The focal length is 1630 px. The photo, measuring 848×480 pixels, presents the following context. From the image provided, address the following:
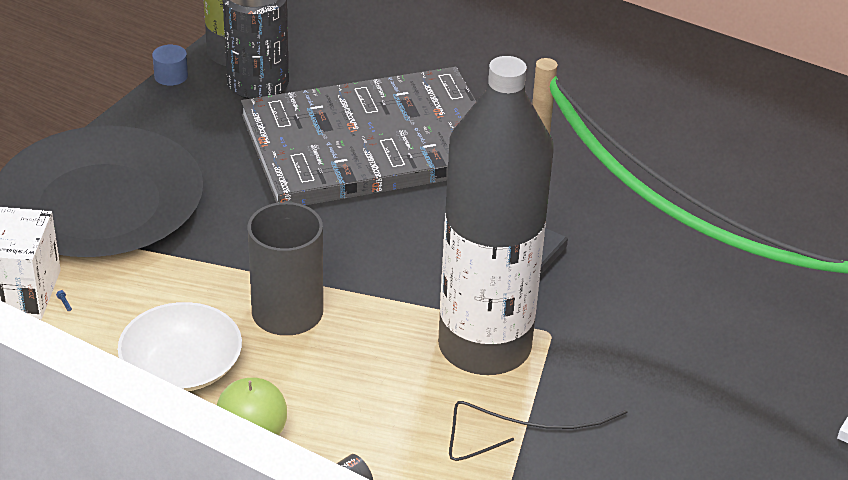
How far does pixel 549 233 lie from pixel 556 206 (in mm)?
64

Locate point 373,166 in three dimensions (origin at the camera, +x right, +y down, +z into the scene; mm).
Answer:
(-52, -76, 1684)

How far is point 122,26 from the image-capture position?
11.137 feet

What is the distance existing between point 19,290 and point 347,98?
17.58 inches

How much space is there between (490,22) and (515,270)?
0.597m

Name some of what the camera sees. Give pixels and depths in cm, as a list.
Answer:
- bottle [494,226]: 137.0 cm
- mug [286,271]: 146.4 cm

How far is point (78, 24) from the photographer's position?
3394 millimetres

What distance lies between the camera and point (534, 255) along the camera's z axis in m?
1.413

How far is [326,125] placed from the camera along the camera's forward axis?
1735 mm

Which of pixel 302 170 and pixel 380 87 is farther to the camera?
pixel 380 87

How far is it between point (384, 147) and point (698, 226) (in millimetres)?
384

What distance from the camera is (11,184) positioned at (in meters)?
1.645

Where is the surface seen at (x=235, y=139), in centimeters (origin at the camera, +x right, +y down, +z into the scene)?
(-20.2, -10.8, 174.3)

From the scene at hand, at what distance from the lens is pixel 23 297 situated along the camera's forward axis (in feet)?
4.932

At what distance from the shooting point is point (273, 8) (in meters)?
1.725

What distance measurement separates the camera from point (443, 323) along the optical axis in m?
1.481

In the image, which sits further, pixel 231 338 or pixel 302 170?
pixel 302 170

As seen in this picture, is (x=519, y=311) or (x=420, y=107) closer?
(x=519, y=311)
